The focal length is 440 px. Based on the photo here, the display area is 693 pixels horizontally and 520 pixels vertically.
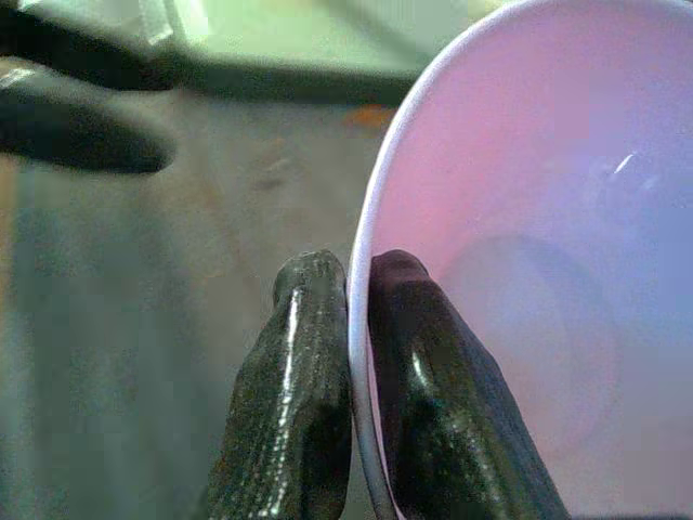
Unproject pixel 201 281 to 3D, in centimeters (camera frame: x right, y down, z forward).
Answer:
(-5.8, 1.0, 17.6)

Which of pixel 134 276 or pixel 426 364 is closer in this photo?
pixel 426 364

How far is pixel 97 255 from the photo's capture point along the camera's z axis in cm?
17.2

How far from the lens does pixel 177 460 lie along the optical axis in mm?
134

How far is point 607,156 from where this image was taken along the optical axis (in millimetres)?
135

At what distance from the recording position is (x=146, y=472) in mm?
130

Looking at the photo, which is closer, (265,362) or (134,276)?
(265,362)

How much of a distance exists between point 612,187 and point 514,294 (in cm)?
4.6

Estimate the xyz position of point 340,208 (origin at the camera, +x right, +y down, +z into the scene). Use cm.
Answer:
(-0.3, -2.4, 21.9)

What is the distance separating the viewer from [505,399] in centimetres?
6.1

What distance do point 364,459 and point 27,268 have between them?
15.5 centimetres

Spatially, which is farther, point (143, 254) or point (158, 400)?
point (143, 254)

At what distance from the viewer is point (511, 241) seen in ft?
0.452

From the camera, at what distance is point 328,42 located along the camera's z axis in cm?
28.7

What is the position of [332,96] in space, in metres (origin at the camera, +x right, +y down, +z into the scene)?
(-0.008, -0.100, 0.273)

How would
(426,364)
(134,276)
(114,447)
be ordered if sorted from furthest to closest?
(134,276)
(114,447)
(426,364)

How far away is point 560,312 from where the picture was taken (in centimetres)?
14.1

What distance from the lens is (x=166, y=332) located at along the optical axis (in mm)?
159

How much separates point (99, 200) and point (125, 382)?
8.6 centimetres

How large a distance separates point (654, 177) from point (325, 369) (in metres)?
0.130

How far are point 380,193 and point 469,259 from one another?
0.060m

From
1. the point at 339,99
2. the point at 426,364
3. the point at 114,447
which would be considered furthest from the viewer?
the point at 339,99

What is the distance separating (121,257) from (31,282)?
31mm
